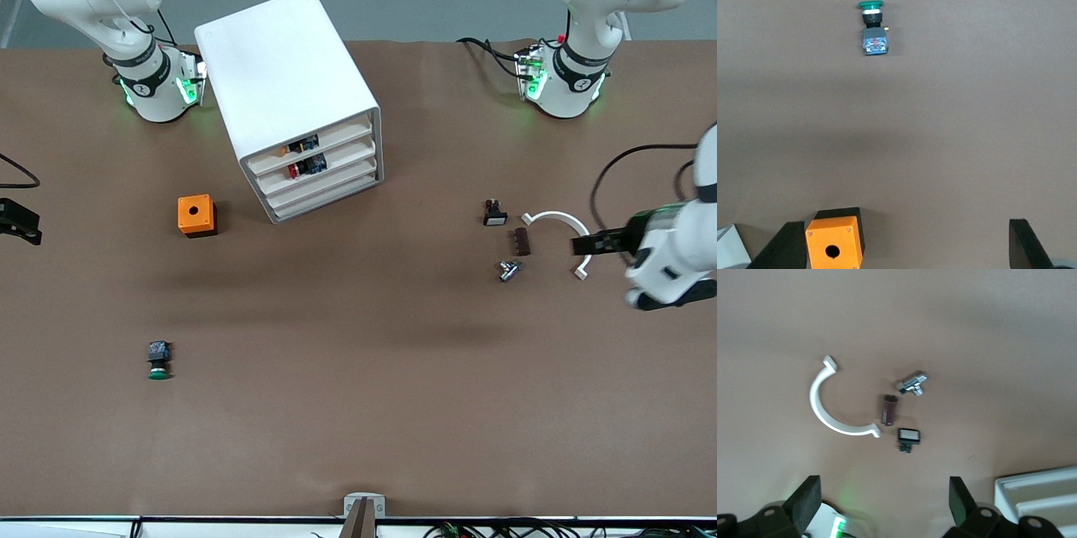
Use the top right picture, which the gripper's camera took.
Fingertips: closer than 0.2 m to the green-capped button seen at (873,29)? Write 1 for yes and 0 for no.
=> 0
